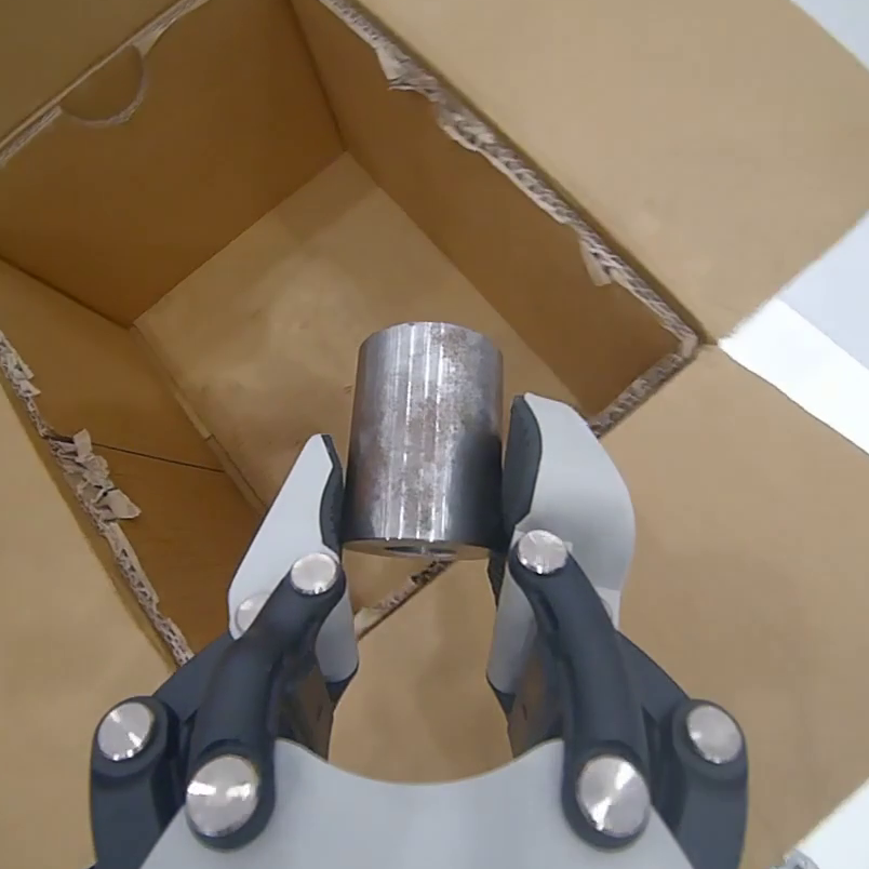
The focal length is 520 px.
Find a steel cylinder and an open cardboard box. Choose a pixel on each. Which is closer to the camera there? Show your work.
Steel cylinder: at (429, 385), depth ~ 11.2 cm
Open cardboard box: at (197, 117), depth ~ 29.6 cm
Compare the depths: 11.2 < 29.6
Closer: steel cylinder
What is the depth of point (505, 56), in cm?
23.0
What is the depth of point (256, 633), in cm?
8.0
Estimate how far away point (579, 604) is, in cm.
8.3
